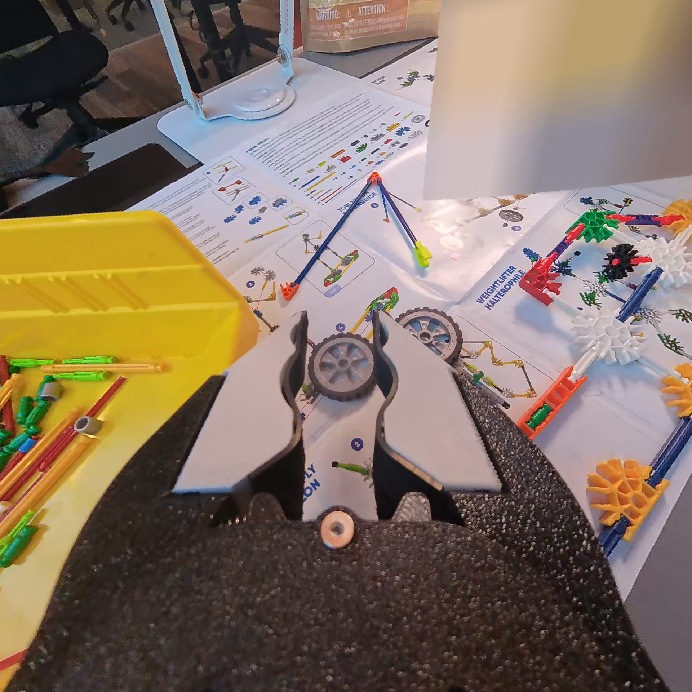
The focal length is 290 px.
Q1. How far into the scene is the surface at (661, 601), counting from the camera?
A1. Roughly 12.4 cm.

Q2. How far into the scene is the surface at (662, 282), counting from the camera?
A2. Roughly 18.7 cm.

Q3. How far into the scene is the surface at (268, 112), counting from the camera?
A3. Roughly 33.6 cm.

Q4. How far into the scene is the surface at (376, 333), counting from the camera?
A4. Roughly 12.9 cm.

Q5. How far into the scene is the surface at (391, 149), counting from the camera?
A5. Roughly 29.2 cm.

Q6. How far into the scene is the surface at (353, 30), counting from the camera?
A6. Roughly 38.7 cm.

